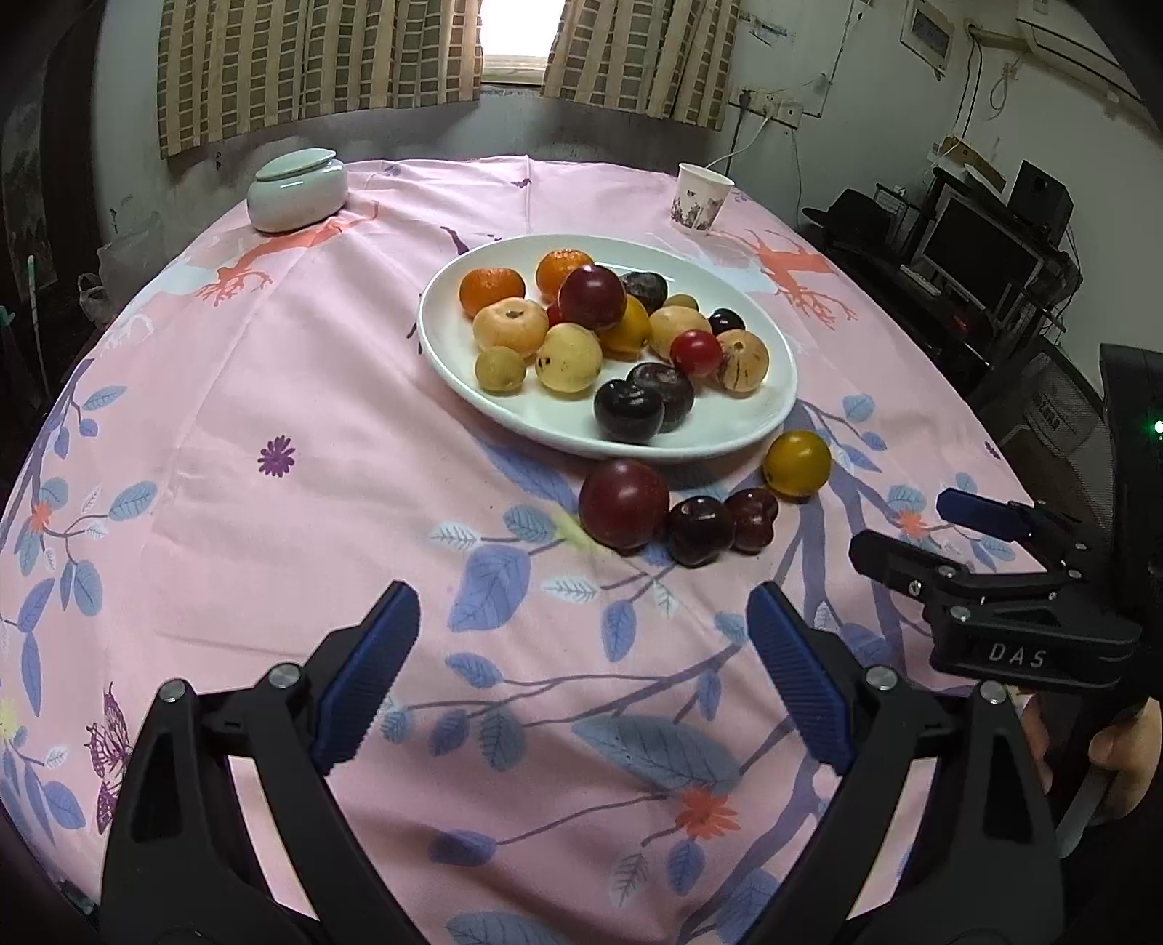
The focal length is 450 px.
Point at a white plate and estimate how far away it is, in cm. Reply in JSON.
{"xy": [756, 429], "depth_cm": 23.4}
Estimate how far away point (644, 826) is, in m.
0.121
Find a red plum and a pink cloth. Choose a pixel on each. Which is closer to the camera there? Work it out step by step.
Red plum: pixel (624, 502), depth ≈ 18.8 cm
Pink cloth: pixel (290, 406), depth ≈ 23.1 cm
Depths: 18.8 < 23.1
Closer to the camera: red plum
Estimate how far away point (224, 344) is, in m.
0.256
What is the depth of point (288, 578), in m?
0.166
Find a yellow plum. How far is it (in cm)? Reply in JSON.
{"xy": [797, 463], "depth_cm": 22.7}
